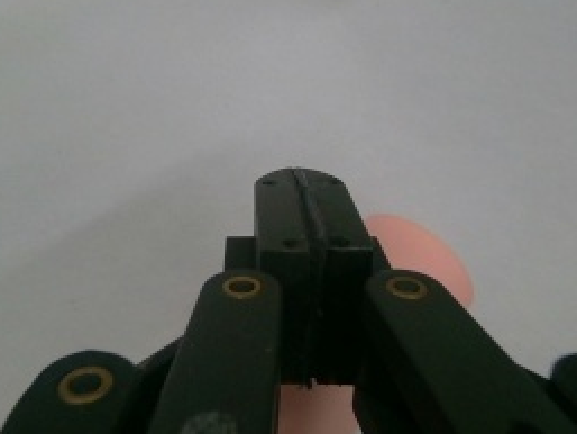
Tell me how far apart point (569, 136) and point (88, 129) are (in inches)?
5.84

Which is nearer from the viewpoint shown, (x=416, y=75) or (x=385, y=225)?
(x=385, y=225)

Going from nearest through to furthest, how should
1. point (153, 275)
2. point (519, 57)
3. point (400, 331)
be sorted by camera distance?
point (400, 331)
point (153, 275)
point (519, 57)

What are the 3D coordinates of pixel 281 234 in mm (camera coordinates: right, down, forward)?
(-1, 3, 82)

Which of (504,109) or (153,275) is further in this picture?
(504,109)

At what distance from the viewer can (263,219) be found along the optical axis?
0.284 feet

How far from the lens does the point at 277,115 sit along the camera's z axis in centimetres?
14.2

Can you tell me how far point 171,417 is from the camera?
50 mm

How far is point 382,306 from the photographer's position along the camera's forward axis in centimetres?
7.1

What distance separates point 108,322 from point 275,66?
0.087m

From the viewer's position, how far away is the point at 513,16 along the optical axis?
174mm

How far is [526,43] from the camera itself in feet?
0.563

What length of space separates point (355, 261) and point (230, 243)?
0.024 metres

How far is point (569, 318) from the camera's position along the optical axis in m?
0.144

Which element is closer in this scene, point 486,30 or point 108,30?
point 108,30

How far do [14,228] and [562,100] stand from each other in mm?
171

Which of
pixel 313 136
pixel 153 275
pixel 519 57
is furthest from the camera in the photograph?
pixel 519 57

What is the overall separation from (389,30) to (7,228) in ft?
0.422

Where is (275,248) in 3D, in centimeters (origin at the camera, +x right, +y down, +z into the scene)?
(-0.2, 0.5, 7.9)

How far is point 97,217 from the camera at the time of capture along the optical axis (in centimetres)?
12.1

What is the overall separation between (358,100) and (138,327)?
9.1 centimetres

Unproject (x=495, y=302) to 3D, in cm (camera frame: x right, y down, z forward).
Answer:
(5.6, 2.3, 14.0)

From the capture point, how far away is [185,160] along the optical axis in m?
0.131
